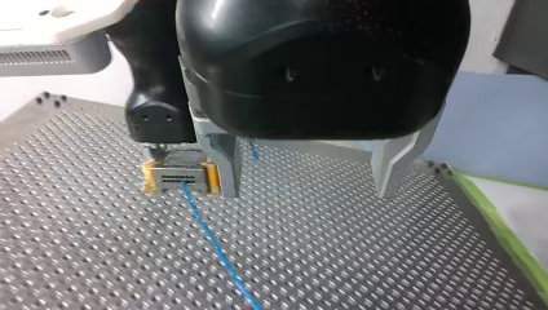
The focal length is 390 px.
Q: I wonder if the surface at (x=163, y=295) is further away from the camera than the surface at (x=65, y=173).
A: No
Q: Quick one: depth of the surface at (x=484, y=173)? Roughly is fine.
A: 951 millimetres
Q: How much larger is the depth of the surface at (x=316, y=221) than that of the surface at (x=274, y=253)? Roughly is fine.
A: 78 millimetres
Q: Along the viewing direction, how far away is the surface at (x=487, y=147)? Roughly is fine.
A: 959 millimetres
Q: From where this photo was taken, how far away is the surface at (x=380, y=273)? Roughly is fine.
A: 503 millimetres
